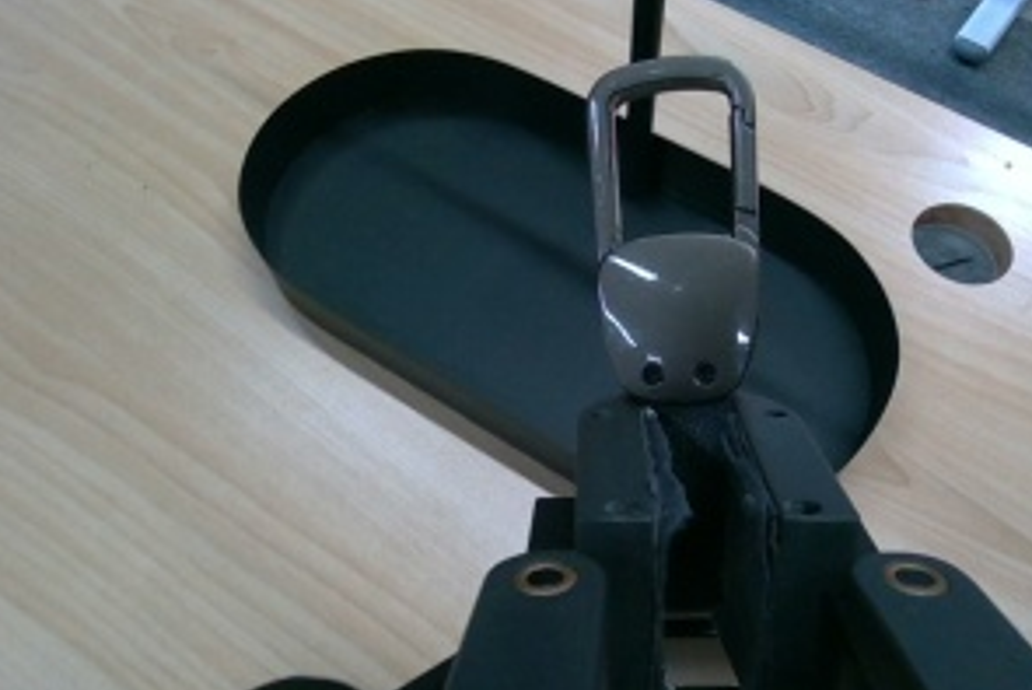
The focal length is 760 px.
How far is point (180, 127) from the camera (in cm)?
37.6
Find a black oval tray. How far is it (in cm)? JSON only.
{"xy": [414, 194], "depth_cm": 36.3}
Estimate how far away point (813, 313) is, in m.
0.343
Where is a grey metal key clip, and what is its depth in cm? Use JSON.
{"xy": [676, 281], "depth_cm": 10.9}
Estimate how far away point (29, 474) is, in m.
0.293
